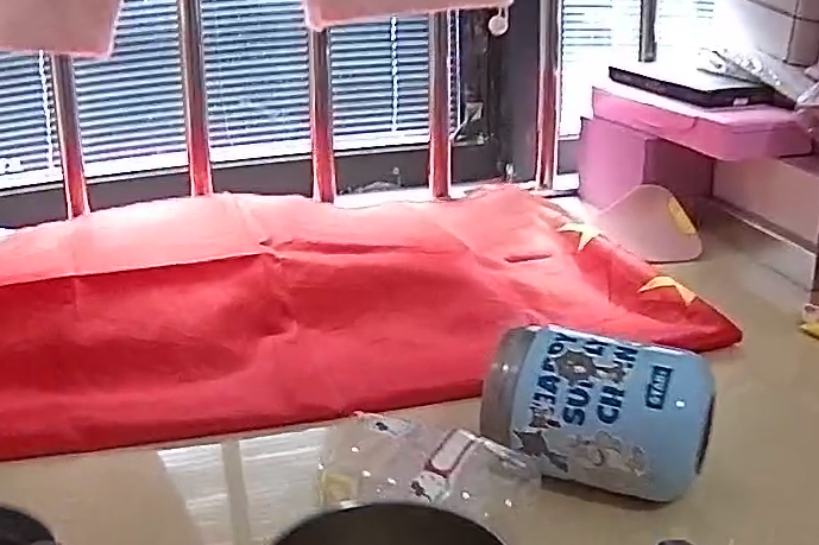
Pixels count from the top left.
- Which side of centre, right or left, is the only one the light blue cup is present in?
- right
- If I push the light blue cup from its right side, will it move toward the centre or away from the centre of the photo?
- toward the centre
